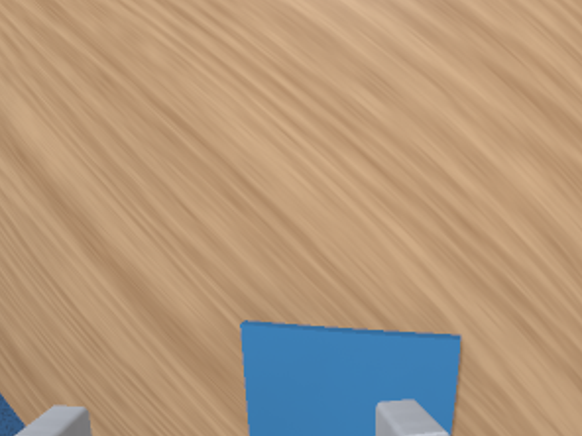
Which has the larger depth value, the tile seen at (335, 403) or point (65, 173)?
point (65, 173)
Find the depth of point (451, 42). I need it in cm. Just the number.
17.9
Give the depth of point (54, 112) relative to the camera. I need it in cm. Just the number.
25.2
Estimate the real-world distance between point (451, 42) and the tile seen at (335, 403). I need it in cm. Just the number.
16.8
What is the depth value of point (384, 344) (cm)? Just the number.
19.8
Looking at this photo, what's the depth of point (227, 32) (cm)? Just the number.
21.1
